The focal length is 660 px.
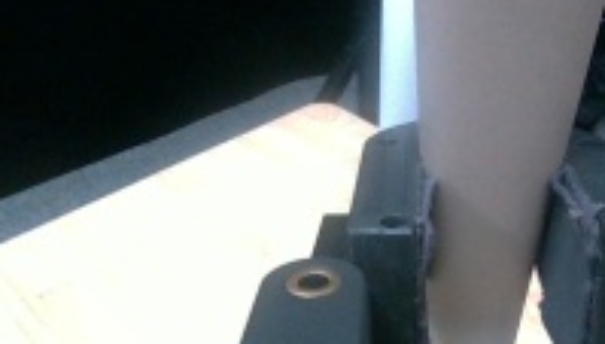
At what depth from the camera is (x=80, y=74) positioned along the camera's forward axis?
1.45 metres

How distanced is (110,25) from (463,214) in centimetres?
144.0

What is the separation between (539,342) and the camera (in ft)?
1.42

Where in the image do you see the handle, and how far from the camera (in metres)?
(515,16), 0.067 metres

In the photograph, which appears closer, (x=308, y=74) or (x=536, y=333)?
(x=536, y=333)

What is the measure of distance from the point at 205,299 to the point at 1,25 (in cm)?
101.1

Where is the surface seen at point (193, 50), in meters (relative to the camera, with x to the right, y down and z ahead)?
(-0.242, -0.280, 1.574)

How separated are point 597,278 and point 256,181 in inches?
21.80

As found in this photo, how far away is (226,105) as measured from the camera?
170.0 centimetres

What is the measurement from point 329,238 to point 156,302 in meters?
0.44

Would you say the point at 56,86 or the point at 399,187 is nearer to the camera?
the point at 399,187

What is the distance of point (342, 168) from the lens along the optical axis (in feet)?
2.05

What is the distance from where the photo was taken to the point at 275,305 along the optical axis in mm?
69

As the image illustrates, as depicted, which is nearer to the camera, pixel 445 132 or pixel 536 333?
pixel 445 132

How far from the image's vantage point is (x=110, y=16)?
1.42 m

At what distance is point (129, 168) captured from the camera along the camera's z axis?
5.276 feet

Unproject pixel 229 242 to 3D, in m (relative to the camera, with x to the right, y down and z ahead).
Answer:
(-0.055, 0.056, 0.550)

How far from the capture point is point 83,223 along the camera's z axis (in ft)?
1.93
